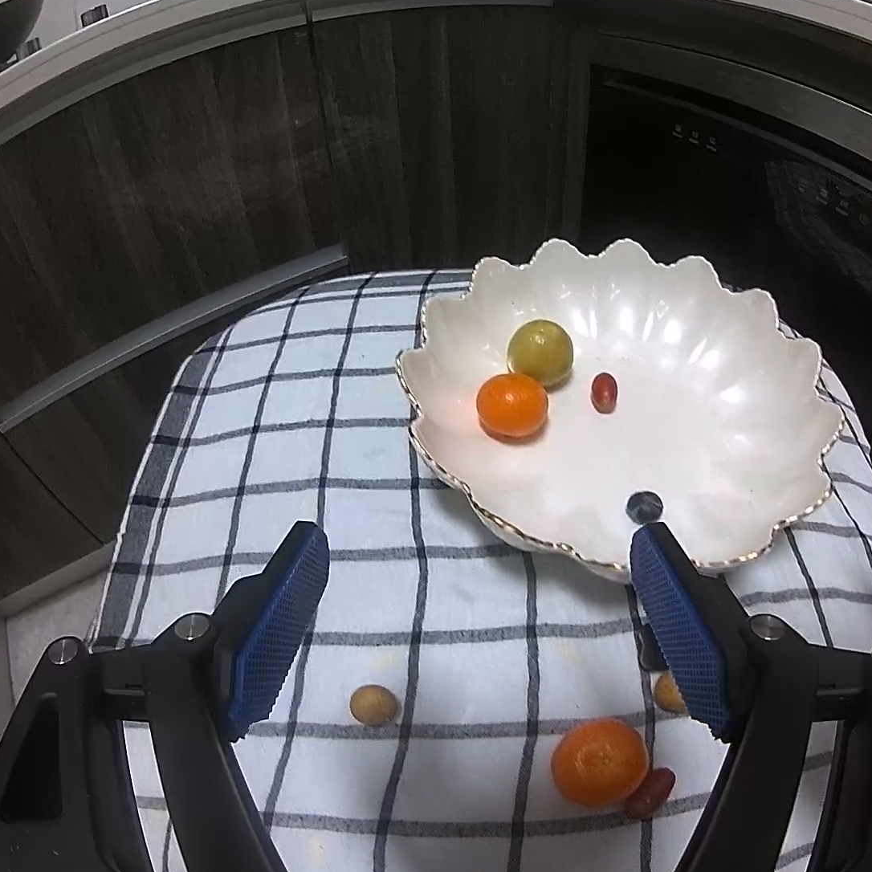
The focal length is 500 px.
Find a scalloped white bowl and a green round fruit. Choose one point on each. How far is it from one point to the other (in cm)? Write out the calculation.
Scalloped white bowl: pixel (723, 424), depth ≈ 33.0 cm
Green round fruit: pixel (540, 348), depth ≈ 33.6 cm
Offset in the image plane ≈ 14.6 cm
Depth offset = 33.6 - 33.0 = 0.6 cm
Total distance = sqrt(offset in the image plane^2 + depth offset^2) = sqrt(14.6^2 + 0.6^2) = 14.6 cm
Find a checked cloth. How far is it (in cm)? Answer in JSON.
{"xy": [495, 645], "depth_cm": 24.0}
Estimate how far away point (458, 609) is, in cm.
25.6
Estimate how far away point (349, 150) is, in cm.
55.5
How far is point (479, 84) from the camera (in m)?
0.585
